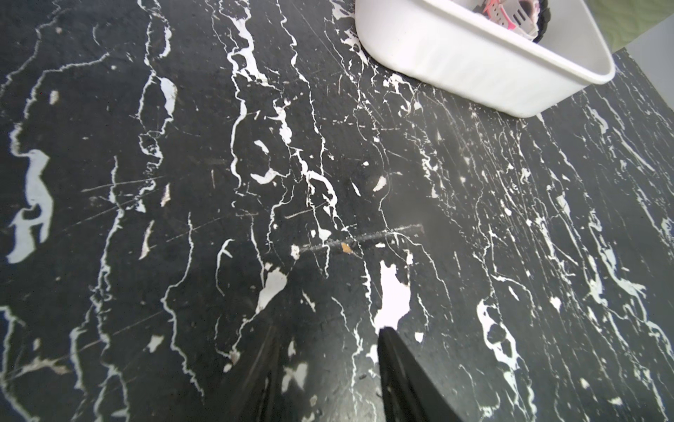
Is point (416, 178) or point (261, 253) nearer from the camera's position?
point (261, 253)

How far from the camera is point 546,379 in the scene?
0.524 ft

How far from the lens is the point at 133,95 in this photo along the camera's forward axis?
0.457ft

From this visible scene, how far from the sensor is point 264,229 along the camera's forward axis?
13.6cm

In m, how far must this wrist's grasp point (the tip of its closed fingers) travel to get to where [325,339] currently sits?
0.036

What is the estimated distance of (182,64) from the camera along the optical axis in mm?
156

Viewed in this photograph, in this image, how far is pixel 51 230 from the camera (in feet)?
0.354

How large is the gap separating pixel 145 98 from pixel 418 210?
189 millimetres

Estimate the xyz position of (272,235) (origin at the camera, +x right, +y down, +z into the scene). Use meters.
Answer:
(-0.033, 0.016, 0.137)

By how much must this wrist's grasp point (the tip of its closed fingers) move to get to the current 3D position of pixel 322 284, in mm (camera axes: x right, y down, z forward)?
(-5, -8, 41)

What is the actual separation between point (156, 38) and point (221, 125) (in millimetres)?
74

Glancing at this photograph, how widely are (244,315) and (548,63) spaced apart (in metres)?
0.275

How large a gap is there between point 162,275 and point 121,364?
0.036 m

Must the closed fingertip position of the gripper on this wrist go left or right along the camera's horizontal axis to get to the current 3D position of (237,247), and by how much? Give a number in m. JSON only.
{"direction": "left", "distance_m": 0.051}

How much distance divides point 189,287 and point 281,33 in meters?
0.187

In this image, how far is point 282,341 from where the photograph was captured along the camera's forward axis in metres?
0.121

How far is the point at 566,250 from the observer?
208mm

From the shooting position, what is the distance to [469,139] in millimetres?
219

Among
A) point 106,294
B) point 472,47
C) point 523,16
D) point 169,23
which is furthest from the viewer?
point 523,16

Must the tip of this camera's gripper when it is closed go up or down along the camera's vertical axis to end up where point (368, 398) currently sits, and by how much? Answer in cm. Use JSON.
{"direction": "down", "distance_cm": 4.5}

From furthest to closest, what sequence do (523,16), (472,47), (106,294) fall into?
1. (523,16)
2. (472,47)
3. (106,294)

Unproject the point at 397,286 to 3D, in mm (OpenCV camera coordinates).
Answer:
(43, 48, 150)

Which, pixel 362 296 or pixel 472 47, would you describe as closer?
pixel 362 296

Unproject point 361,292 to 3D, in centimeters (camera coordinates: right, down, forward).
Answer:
(1.9, 4.9, 14.1)

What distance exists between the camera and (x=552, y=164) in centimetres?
24.6

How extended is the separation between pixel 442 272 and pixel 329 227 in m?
0.085

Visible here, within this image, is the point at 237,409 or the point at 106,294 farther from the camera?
the point at 106,294
